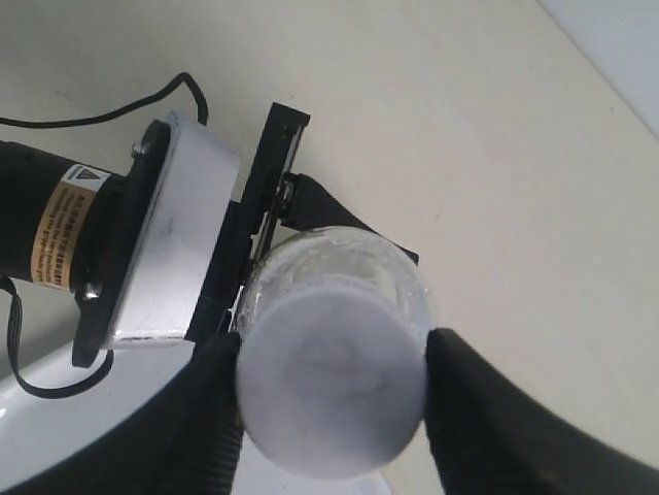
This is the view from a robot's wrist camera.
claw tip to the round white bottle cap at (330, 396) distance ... 0.6 in.
